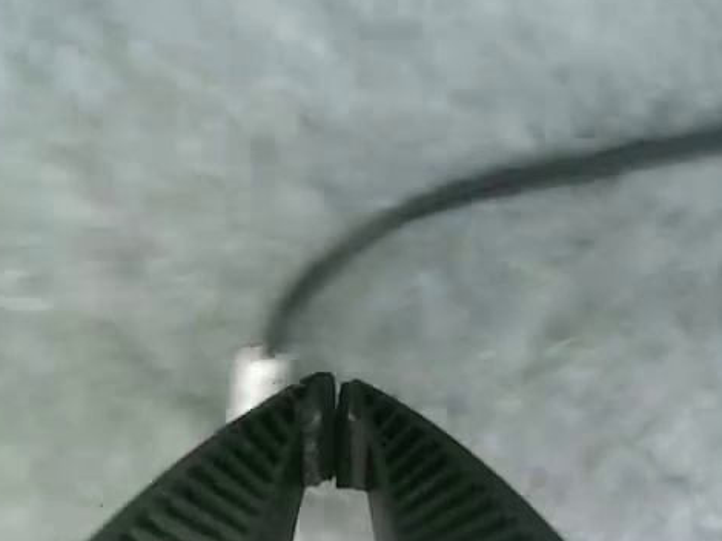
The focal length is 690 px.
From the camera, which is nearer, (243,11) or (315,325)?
(243,11)

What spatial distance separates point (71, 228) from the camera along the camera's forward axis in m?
0.124

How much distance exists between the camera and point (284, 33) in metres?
0.104

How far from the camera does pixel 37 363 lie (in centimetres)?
14.0

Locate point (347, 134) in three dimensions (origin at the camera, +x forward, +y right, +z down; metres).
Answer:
(0.110, -0.002, -0.022)

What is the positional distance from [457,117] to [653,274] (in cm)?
4.3

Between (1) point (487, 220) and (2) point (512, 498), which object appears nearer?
(2) point (512, 498)

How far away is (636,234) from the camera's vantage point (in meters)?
0.112

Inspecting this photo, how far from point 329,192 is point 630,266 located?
0.171 feet

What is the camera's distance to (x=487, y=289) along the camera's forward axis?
12.1 cm

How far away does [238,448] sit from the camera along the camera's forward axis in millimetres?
105

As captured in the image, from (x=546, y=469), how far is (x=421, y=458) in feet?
0.147

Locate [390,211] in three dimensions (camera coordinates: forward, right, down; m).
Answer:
(0.116, 0.005, -0.010)

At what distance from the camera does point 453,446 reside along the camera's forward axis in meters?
0.106

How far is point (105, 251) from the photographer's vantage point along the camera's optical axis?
126 mm

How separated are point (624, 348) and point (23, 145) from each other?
0.357 ft

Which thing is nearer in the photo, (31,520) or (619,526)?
(619,526)
